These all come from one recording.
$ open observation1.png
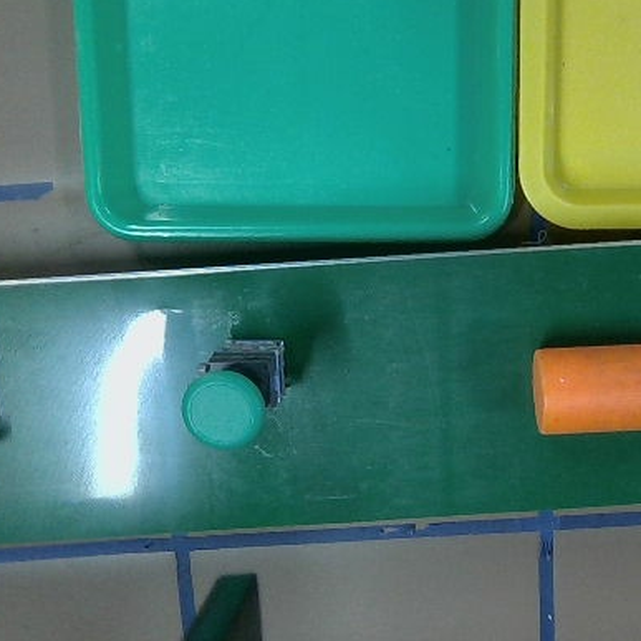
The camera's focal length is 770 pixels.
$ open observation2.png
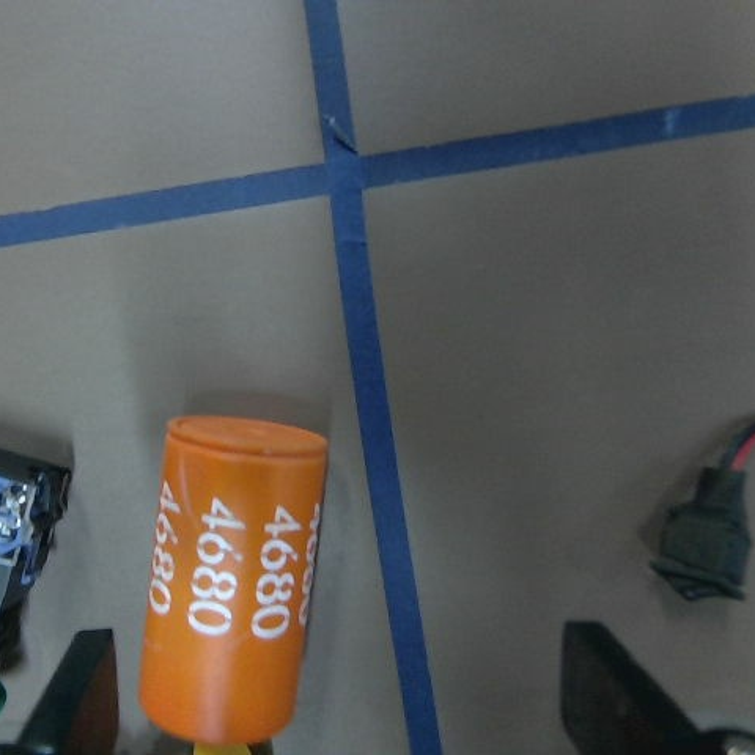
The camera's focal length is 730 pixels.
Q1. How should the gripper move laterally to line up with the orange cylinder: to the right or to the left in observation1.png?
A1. Right.

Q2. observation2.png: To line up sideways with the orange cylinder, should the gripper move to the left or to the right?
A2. Left.

